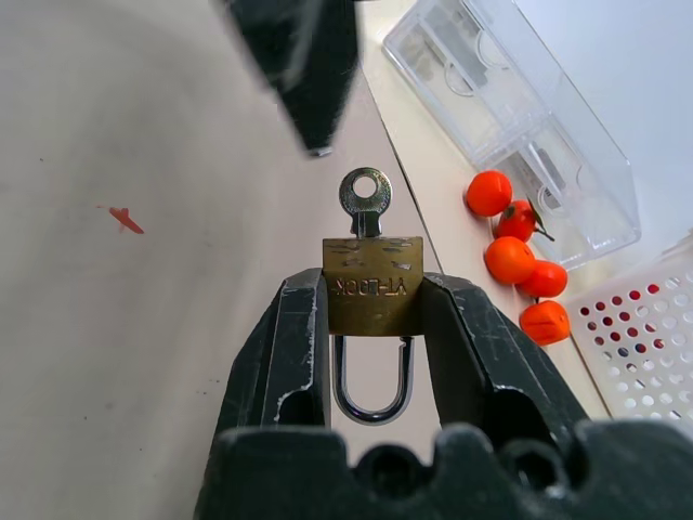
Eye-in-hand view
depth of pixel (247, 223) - 0.21 m
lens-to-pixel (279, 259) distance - 0.22 m
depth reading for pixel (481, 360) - 0.07 m
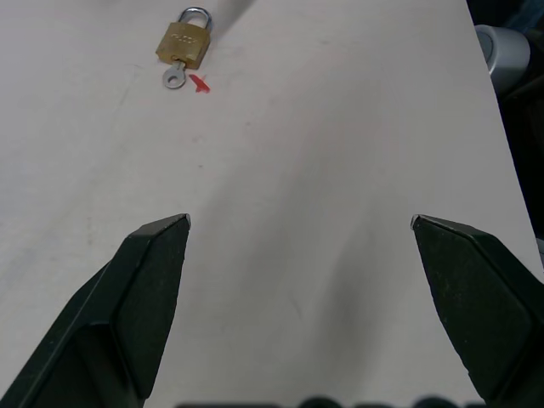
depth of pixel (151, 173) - 0.15 m
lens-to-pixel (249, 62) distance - 0.17 m
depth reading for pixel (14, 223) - 0.14 m
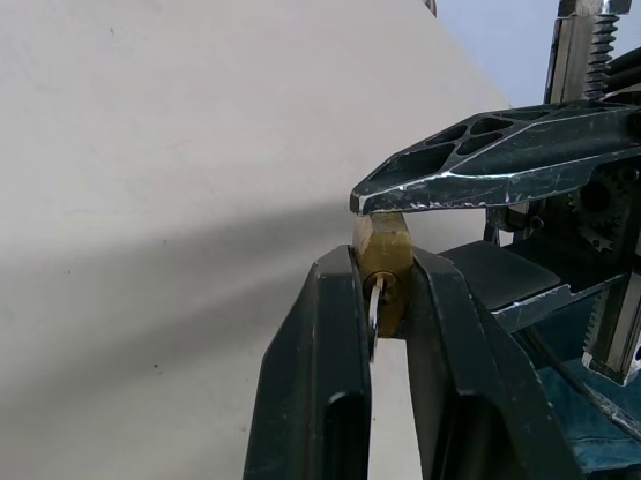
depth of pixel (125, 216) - 0.17 m
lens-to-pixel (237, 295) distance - 0.19 m
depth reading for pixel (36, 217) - 0.15 m
